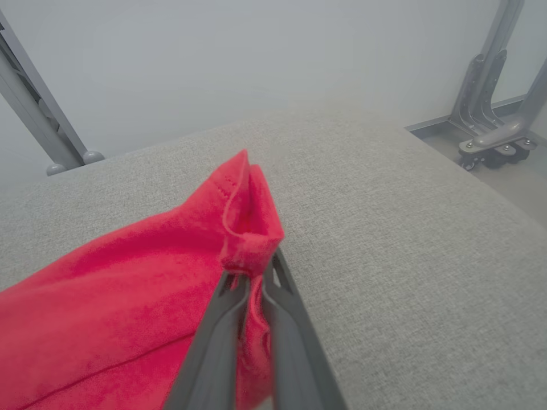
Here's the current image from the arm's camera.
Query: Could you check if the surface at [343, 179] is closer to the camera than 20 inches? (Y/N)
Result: Y
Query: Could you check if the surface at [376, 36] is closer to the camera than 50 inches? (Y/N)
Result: Y
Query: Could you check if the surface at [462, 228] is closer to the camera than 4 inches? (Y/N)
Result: N
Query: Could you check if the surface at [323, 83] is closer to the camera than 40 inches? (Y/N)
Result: Y
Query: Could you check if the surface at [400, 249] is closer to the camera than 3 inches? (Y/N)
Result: N
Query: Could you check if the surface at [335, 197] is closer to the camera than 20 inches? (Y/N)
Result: Y
